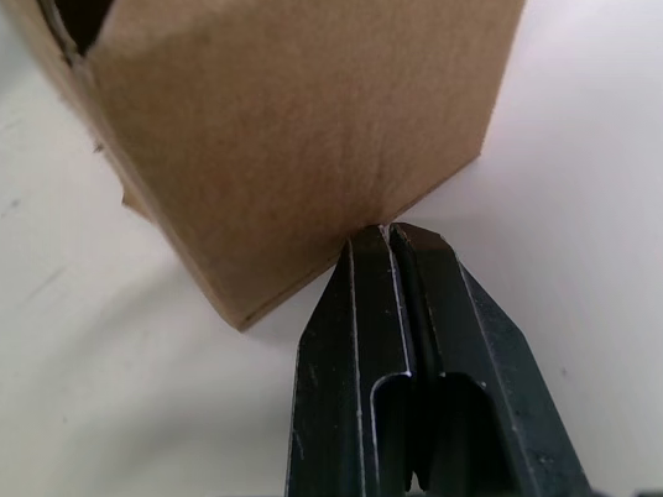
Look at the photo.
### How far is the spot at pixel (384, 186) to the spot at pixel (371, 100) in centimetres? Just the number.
2.3

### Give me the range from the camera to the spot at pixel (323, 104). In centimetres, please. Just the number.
6.6

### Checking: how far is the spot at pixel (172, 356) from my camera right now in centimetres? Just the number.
10.4

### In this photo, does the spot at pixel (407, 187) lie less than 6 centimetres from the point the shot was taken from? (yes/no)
No

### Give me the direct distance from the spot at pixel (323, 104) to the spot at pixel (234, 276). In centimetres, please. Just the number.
3.2

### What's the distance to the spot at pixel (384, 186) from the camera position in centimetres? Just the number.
9.3

